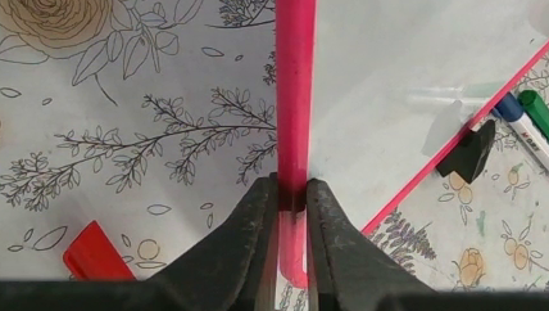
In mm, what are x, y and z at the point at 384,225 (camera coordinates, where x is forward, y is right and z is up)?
(247, 49, -31)

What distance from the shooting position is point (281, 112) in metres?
0.12

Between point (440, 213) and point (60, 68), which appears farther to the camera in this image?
point (440, 213)

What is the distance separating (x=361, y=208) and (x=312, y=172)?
53 millimetres

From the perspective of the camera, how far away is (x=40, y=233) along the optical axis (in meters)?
0.18

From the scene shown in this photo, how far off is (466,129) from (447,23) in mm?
96

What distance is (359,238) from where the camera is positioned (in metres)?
0.10

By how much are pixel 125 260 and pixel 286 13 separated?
12.2 centimetres

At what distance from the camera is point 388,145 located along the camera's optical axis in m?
0.17

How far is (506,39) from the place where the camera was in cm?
20.9

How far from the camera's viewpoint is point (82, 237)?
0.18 metres

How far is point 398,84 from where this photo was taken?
0.498ft

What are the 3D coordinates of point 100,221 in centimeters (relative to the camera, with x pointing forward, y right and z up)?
(18.8, -5.8, -2.2)

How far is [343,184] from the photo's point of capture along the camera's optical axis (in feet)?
0.54

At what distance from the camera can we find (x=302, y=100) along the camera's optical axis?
4.58 inches

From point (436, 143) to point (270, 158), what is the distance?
0.07 m

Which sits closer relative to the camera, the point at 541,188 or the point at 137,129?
the point at 137,129

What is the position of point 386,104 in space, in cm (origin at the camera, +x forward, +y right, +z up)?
(15.3, 3.2, 1.4)

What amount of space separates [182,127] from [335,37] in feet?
0.34

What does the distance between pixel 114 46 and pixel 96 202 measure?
54 millimetres

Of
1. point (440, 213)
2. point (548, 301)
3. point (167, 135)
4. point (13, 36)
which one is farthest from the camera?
point (440, 213)

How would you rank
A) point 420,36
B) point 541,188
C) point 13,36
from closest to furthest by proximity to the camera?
1. point 420,36
2. point 13,36
3. point 541,188

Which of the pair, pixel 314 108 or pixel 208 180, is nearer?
pixel 314 108
